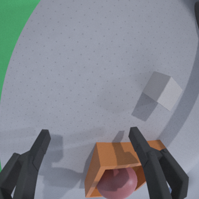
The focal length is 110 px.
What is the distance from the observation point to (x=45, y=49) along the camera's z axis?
8.6 centimetres

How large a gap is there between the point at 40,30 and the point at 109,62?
0.077 m

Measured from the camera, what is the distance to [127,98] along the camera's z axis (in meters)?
0.121

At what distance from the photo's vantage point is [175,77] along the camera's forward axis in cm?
12.2

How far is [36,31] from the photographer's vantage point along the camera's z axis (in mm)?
77

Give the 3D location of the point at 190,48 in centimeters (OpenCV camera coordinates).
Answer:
(13.8, -7.4, 10.9)

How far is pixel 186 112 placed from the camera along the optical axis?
155 millimetres

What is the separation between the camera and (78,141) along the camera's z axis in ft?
0.443

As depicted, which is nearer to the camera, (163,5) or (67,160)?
(163,5)

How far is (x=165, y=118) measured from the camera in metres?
0.147

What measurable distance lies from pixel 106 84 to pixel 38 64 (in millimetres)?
73

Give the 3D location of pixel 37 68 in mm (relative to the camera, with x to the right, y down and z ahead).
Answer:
(-61, -31, 92)

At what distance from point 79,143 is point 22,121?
82mm

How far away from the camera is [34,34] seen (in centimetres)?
7.7

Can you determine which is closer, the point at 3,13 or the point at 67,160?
the point at 67,160

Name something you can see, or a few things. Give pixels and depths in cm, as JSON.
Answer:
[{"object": "block", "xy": [163, 89], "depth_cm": 9.1}, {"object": "tray", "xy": [114, 160], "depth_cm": 11.6}, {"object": "ball", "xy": [117, 183], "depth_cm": 11.3}]

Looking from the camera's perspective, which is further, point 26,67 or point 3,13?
point 3,13

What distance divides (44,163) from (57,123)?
0.099 meters
